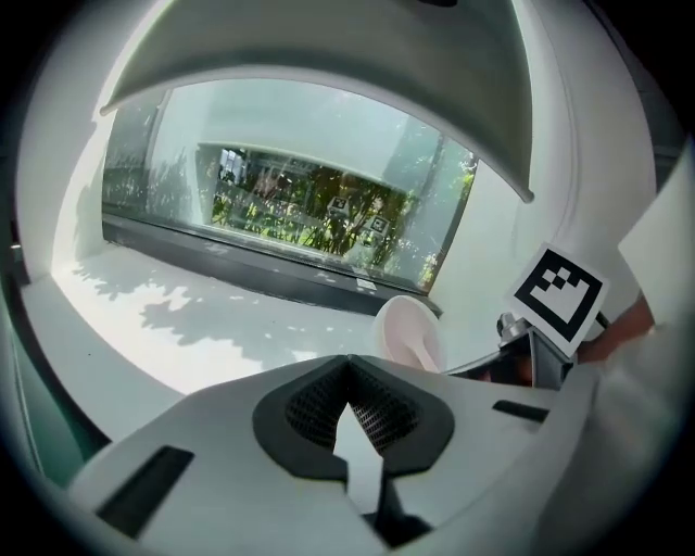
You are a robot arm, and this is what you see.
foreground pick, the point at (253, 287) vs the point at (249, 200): The point at (253, 287).
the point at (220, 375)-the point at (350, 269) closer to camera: The point at (220, 375).
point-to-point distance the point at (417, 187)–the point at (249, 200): 57.2 cm.
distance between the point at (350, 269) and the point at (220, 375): 34.0 cm.
